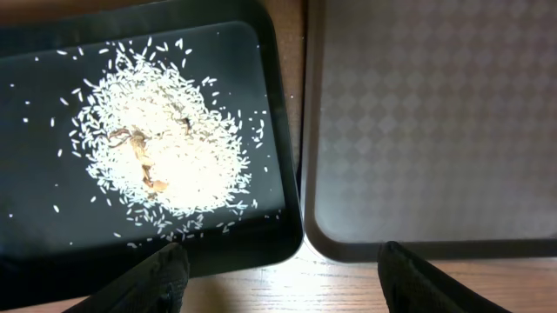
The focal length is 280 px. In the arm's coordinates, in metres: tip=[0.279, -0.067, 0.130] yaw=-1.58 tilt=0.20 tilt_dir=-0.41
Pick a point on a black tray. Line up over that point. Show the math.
Black tray: pixel (53, 269)
Where the gripper would land: (265, 153)
Offset right in the picture ~ -0.184 m
Offset up in the picture ~ -0.104 m
Picture right, in the arm's axes = (cos(yaw), sin(yaw)) = (cos(-1.58), sin(-1.58)) = (-0.009, -1.000)
Picture up, in the arm's axes = (-sin(yaw), cos(yaw)) = (1.000, -0.009)
Move = offset right * picture right + offset up * picture up = -0.184 * (-0.009, -1.000) + (-0.104) * (1.000, -0.009) = (-0.102, 0.185) m
Target = tip + move = (0.279, -0.067) + (-0.102, 0.185) = (0.177, 0.118) m
Distance to move = sqrt((-0.102)**2 + 0.185**2) = 0.211 m
Lined up already (within 0.02 m)? 0.211 >= 0.02, so no
